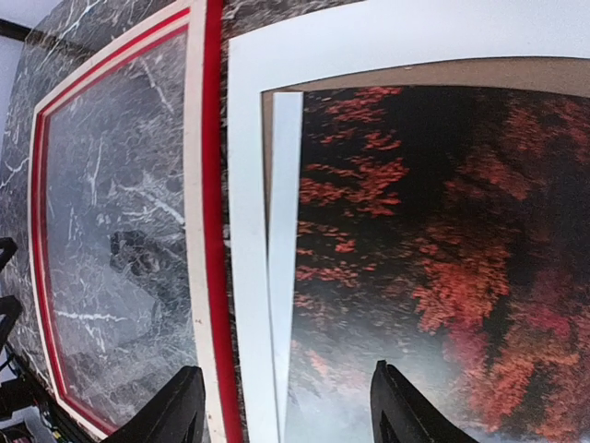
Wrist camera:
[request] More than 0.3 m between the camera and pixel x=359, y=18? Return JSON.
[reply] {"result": false}
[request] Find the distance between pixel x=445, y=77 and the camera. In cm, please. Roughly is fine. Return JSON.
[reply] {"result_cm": 14}
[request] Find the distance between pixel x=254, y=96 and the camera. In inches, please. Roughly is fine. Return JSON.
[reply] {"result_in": 7}
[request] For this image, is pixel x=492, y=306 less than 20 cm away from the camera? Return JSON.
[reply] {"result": true}
